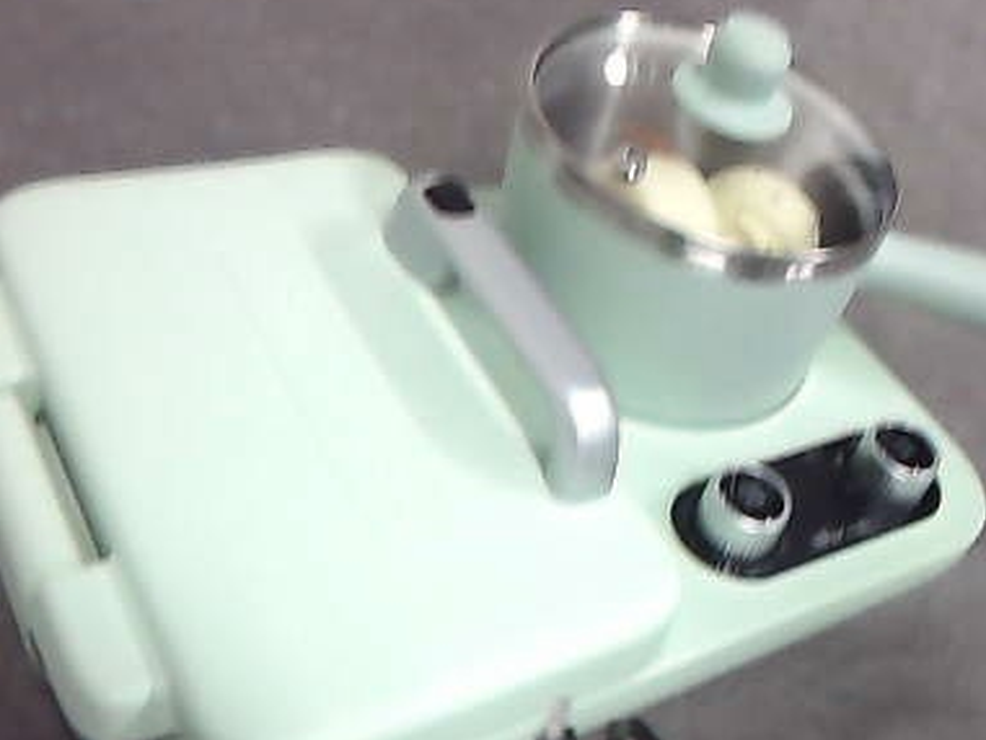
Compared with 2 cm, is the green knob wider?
Yes.
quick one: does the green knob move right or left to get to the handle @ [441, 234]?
Left.
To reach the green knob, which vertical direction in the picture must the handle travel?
Up.
